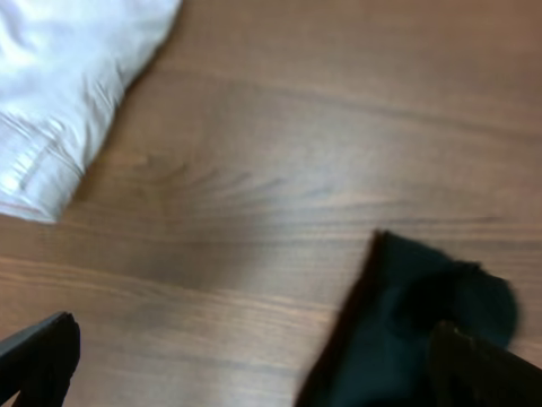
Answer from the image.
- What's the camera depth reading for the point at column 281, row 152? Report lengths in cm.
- 37.2cm
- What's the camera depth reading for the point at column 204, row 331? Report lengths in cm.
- 37.1cm
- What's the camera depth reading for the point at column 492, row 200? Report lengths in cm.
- 39.6cm
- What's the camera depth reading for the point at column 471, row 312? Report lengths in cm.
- 36.1cm
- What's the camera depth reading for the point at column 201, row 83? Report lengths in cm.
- 36.1cm
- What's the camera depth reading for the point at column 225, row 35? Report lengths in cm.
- 36.2cm
